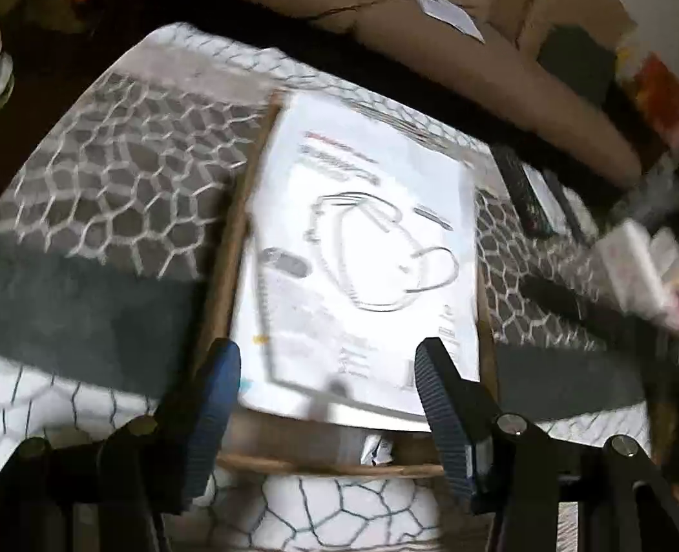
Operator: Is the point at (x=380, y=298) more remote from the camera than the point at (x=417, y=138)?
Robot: No.
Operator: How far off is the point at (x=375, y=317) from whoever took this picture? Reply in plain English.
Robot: The range from the camera to the point at (x=375, y=317) is 19.2 centimeters.
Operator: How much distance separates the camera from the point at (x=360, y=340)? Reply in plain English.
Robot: Seen from the camera, the point at (x=360, y=340) lies at a depth of 18.2 centimeters.
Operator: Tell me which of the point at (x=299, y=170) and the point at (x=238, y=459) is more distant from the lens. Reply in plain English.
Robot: Of the point at (x=299, y=170) and the point at (x=238, y=459), the one farther from the camera is the point at (x=299, y=170).
